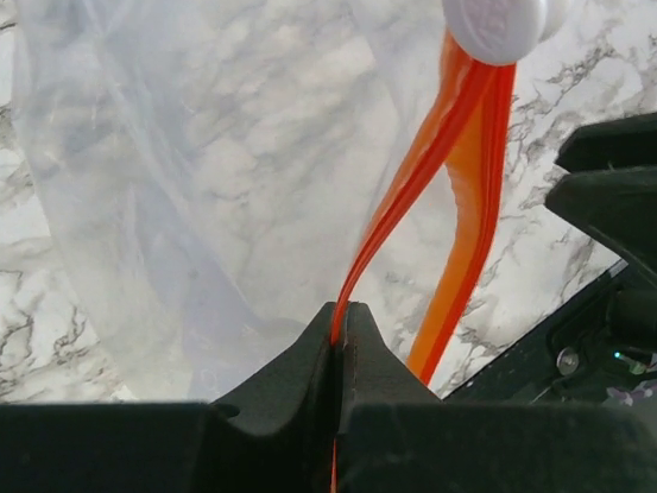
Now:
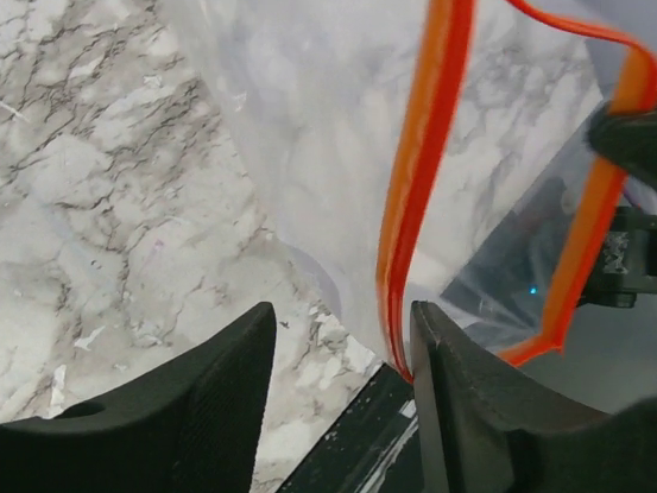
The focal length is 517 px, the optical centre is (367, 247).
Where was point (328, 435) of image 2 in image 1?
hidden
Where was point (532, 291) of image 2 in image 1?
[616, 355]
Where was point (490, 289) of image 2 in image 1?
[571, 341]
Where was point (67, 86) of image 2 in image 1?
[235, 99]
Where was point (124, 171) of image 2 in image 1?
[264, 175]
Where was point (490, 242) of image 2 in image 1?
[580, 298]
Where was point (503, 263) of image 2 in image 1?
[590, 320]
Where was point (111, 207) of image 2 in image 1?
[248, 203]
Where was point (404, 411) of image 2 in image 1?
hidden
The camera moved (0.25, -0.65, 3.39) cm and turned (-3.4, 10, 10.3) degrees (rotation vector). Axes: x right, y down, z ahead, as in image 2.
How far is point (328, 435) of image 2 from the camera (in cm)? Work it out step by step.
In image 1: hidden, so can't triangulate
Depth by eye: about 40.2 cm
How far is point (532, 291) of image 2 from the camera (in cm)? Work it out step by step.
In image 1: (616, 355)
Lens distortion: small
Without the rotation = (616, 355) rotated by (3.4, -10, -10.3) degrees = (523, 282)
Disparity in x = 523 - 532 = -9 px, too small to triangulate
Depth by eye: about 56.4 cm
